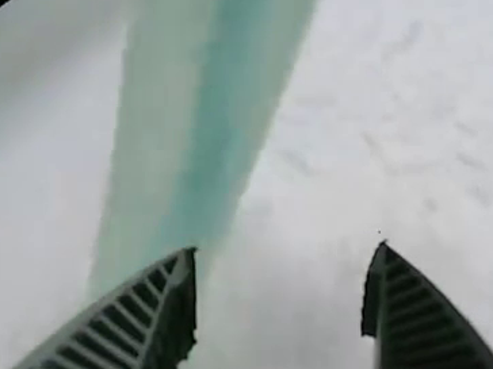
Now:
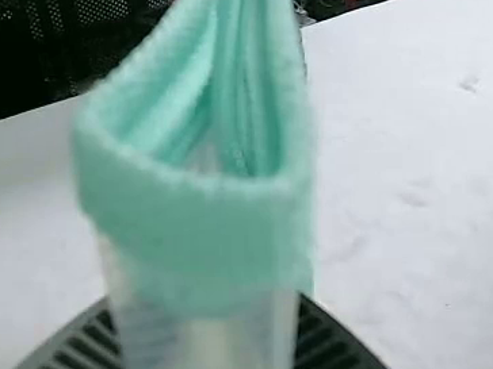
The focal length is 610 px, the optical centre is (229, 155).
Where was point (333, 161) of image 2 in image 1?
out of view
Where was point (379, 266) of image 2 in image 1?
[437, 56]
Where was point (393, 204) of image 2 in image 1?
out of view
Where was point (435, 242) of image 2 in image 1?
out of view
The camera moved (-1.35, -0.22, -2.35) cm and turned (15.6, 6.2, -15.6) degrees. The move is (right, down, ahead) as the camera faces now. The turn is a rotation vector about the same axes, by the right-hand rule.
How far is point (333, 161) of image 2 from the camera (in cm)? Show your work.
Same point in image 1: out of view, so can't triangulate
Estimated depth ≈ 37.1 cm
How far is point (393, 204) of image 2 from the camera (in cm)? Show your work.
Same point in image 1: out of view, so can't triangulate
Estimated depth ≈ 33.6 cm
